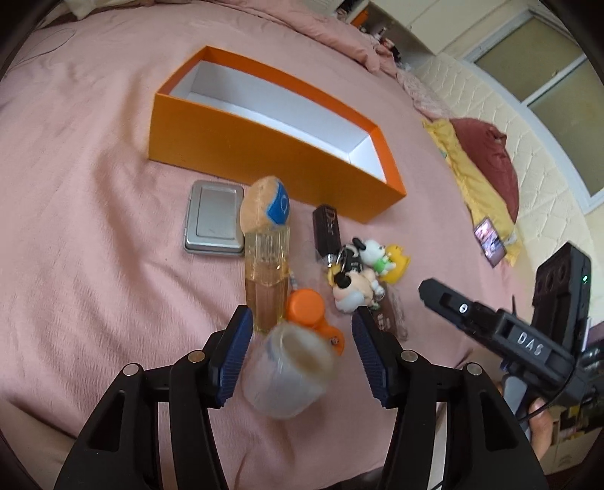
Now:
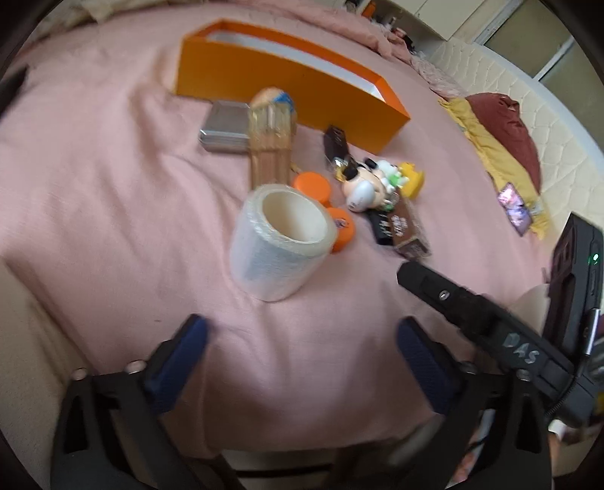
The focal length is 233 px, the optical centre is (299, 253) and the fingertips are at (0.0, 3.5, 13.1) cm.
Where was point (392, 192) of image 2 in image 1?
[380, 293]
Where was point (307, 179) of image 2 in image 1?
[302, 300]
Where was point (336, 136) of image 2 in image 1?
[328, 221]
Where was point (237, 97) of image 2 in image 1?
[220, 168]
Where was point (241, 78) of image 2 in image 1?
[226, 147]
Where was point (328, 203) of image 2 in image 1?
[323, 320]
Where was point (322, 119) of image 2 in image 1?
[312, 191]
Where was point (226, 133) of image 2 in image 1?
[214, 240]
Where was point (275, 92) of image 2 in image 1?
[269, 191]
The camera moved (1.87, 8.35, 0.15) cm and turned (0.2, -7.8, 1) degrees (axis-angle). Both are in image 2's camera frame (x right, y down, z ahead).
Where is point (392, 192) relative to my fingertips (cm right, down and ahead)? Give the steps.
In image 1: (380, 293)
Lens distortion: too large to triangulate
Depth ~ 17.5 cm
Right of the camera ~ 7.6 cm
Down from the camera ~ -5.0 cm
Offset = (right, down, depth) - fingertips = (7.6, -5.0, 17.5) - (0.0, 3.5, 13.1) = (7.6, -8.5, 4.4) cm
Is that point where the fingertips would close? no
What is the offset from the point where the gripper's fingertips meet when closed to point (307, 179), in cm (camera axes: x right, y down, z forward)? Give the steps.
In image 1: (302, 300)
Lens distortion: small
With the camera's turn undone = (302, 300) rotated by (-0.2, 7.8, -1) degrees = (335, 301)
Shift in y = 301 - 179 = 122 px
Pixels from centre = 301 - 253 = 48 px
Depth = (focal length * move down - pixels from centre * move ahead) / shift = (233 * 8.35 - 48 * 0.15) / 122 = (1945.55 - 7.2) / 122 = 1938.35 / 122 = 15.9 cm
Right of the camera ~ 0.6 cm
Down from the camera ~ -5.2 cm
Offset = (right, down, depth) - fingertips = (0.6, -5.2, 15.9) - (0.0, 3.5, 13.1) = (0.6, -8.7, 2.8) cm
Is that point where the fingertips would close? no
